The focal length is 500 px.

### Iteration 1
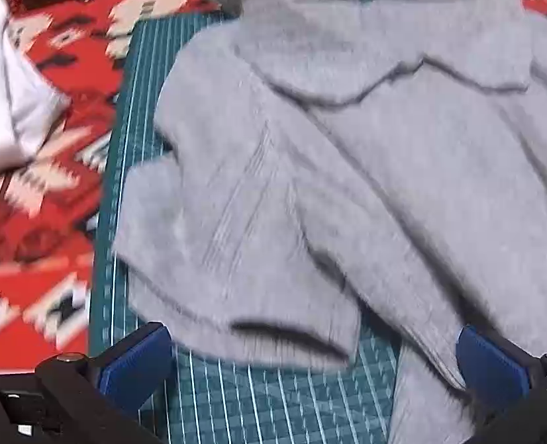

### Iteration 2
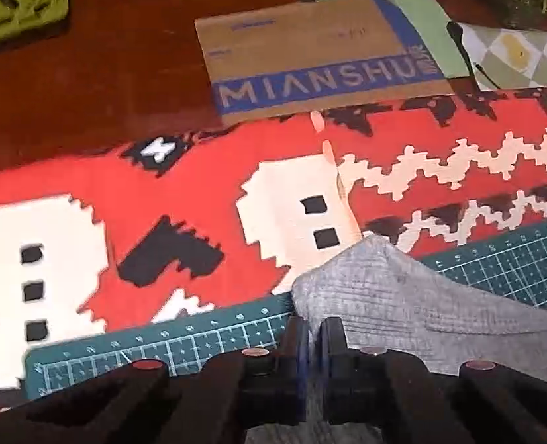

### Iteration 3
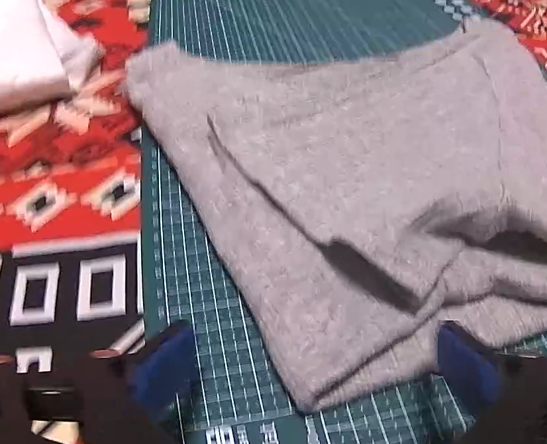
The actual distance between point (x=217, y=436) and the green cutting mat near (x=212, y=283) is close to 6.7 centimetres.
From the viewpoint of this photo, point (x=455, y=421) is 16.3 centimetres away.
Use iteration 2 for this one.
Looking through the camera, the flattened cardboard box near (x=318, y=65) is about 95.4 centimetres away.
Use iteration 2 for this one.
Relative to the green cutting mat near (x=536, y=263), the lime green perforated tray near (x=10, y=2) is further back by 72.8 centimetres.
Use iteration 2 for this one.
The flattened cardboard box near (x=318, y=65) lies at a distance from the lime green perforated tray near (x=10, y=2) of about 72.9 centimetres.
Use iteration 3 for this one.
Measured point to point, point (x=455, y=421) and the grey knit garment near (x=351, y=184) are 11.3 centimetres apart.
